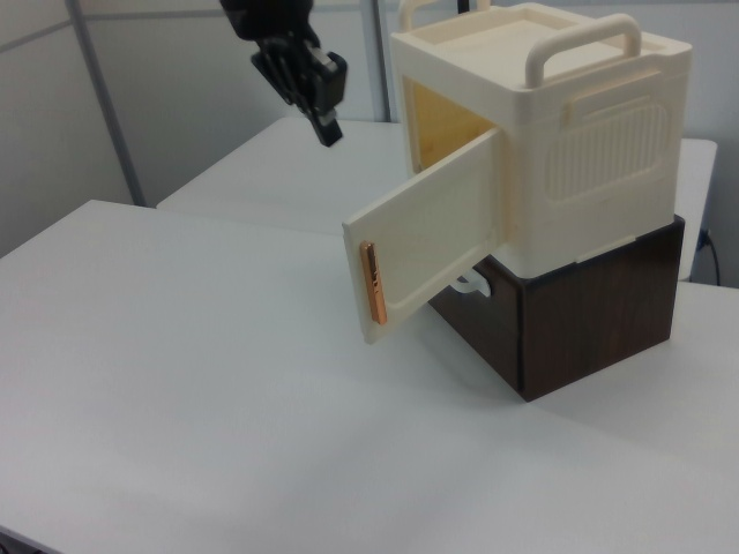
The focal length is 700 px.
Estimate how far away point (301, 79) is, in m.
0.631
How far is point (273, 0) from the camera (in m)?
0.571
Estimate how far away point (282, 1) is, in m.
0.575
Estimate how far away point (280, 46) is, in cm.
62.1
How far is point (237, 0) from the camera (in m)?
0.571
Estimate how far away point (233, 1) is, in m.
0.573
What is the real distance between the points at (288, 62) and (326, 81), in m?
0.044
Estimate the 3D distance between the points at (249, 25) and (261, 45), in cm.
6.2
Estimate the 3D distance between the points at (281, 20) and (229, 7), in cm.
4.5
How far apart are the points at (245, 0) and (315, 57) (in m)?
0.072
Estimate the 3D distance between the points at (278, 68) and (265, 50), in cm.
2.4
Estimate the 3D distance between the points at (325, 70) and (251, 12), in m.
0.076
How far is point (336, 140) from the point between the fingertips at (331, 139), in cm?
0.8
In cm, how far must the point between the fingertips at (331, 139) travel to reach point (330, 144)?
1.1
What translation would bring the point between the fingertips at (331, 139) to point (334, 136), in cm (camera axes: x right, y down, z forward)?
0.3, 0.1, -1.7
